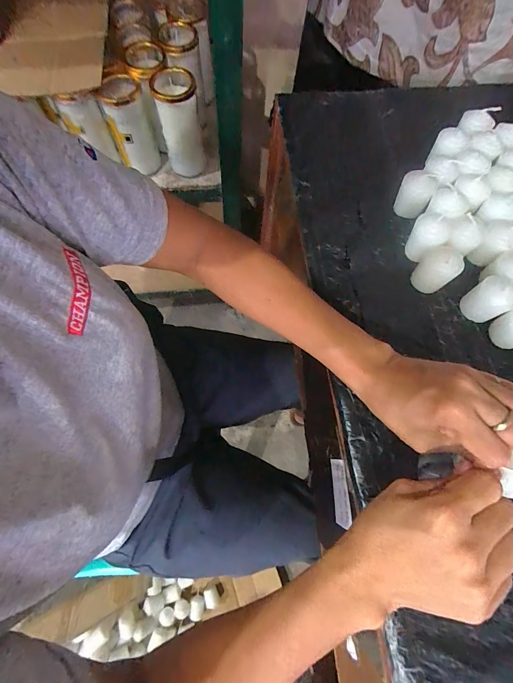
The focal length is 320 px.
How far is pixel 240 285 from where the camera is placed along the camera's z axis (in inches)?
12.35

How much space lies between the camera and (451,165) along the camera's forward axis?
0.361 m

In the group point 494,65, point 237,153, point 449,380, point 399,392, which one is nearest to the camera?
point 449,380

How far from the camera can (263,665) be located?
0.752 feet

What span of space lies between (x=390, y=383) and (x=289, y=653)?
8.28 inches

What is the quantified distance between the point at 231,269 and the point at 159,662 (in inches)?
13.36

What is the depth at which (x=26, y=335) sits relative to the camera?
20.6cm

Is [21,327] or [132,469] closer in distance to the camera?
[21,327]

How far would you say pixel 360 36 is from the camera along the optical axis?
63.4 cm

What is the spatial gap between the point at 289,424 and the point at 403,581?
2.747ft

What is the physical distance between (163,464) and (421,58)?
776 millimetres

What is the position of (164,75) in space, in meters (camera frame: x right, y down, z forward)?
(-0.146, -0.424, 0.505)

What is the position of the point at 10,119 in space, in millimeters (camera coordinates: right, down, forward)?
(-148, -134, 191)

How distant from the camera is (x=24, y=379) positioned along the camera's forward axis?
19.9 centimetres

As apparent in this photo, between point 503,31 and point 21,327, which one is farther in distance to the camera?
point 503,31

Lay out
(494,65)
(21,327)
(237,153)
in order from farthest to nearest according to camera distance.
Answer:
(237,153)
(494,65)
(21,327)

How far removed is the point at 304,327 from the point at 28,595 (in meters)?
0.270

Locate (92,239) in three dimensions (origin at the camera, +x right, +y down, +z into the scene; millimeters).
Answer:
(-128, -80, 248)

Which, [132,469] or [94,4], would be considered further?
[94,4]

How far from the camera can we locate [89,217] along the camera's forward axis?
0.235m

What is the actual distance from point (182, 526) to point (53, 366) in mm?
324

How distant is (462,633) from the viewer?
251mm

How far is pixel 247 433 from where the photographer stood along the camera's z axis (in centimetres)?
105.2
